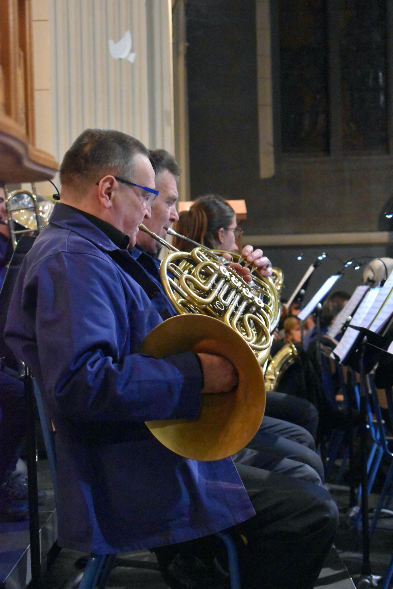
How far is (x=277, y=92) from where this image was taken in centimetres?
955

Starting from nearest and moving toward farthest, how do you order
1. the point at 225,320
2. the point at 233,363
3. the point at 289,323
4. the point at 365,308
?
the point at 233,363 < the point at 225,320 < the point at 365,308 < the point at 289,323

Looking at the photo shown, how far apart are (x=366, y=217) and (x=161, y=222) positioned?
7.62m

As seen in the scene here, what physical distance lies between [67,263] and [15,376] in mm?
1411

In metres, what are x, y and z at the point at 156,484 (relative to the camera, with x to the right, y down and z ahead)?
(-0.08, 0.38, 1.14)

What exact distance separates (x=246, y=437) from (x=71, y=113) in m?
3.12

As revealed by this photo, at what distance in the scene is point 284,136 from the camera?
9641 millimetres

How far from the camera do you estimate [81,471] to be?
1.12 m

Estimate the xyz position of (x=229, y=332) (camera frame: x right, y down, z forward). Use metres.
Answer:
(0.06, 0.07, 1.11)

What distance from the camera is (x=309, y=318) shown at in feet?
19.4

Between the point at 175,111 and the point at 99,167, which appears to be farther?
the point at 175,111

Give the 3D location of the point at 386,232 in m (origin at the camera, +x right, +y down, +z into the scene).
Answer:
(2.94, -0.96, 8.92)

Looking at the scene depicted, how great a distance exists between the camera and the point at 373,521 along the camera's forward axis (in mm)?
2424

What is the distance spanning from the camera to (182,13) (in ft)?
29.2

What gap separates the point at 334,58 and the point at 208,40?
2106mm

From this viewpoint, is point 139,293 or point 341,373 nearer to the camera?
point 139,293

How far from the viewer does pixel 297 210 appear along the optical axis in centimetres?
916

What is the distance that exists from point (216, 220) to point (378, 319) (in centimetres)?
105

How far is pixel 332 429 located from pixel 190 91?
738 cm

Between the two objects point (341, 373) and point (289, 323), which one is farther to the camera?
point (289, 323)

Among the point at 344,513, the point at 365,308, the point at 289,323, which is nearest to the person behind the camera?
the point at 365,308

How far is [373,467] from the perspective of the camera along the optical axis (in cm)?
277

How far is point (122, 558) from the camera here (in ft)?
7.39
